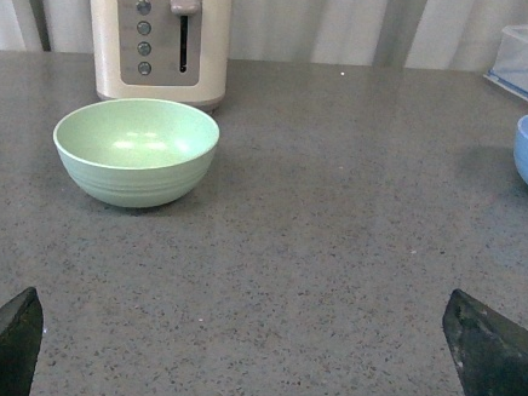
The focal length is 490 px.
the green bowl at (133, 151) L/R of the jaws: Left
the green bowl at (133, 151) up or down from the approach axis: Down
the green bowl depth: 45.9 centimetres
